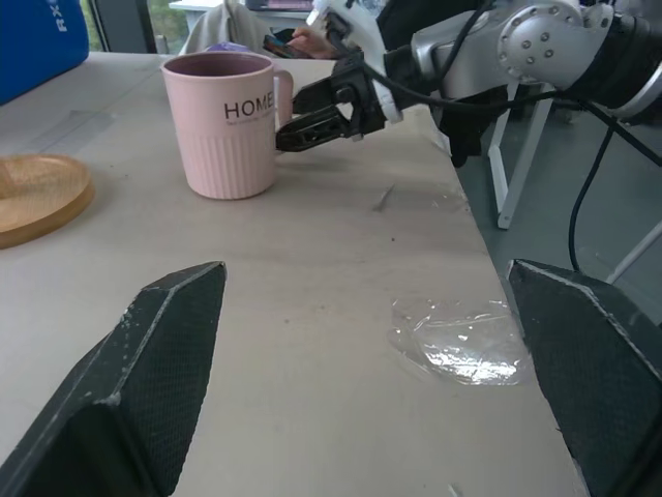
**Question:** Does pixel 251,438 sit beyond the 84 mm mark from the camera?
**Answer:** yes

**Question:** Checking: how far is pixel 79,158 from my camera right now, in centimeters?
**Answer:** Somewhere near 37.0 cm.

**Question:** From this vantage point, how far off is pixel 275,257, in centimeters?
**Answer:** I'd say 26.4 cm.

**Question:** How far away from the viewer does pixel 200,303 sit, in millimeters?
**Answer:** 83 mm from the camera.

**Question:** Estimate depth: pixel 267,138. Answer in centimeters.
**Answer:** It's roughly 30.3 cm from the lens.

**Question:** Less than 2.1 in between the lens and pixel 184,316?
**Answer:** no

